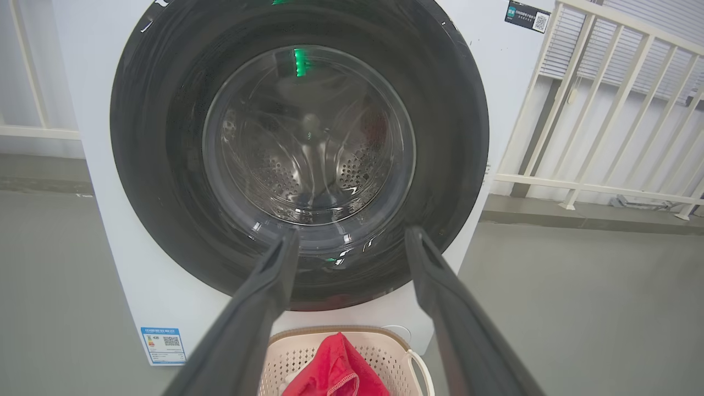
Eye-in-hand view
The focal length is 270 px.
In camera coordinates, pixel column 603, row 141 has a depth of 1.40 meters.
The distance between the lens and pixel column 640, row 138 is 1.46 meters.
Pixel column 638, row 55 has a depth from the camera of 1.23 meters.
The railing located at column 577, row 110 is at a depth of 1.34 meters.
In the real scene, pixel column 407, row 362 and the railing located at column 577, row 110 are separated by 1.57 meters, point to point.
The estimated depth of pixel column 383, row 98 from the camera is 0.38 meters.
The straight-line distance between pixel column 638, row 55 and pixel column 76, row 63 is 2.05 meters.
